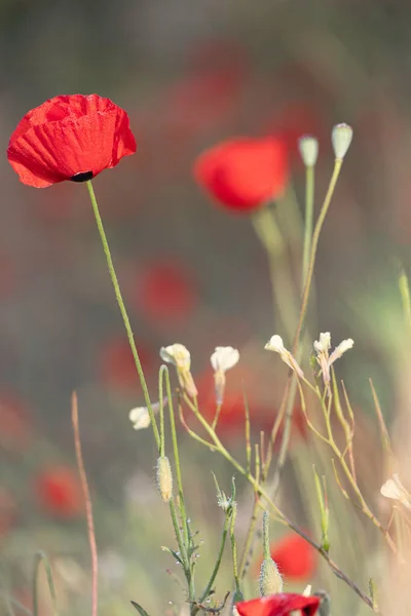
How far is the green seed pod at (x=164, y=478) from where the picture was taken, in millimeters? 638mm
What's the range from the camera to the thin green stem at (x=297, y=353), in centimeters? 74cm
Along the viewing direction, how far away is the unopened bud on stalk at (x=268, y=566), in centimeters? 62cm
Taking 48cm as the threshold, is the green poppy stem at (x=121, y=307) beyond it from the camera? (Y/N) Y
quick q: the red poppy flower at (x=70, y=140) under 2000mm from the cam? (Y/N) Y
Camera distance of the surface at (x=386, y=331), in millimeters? 852mm
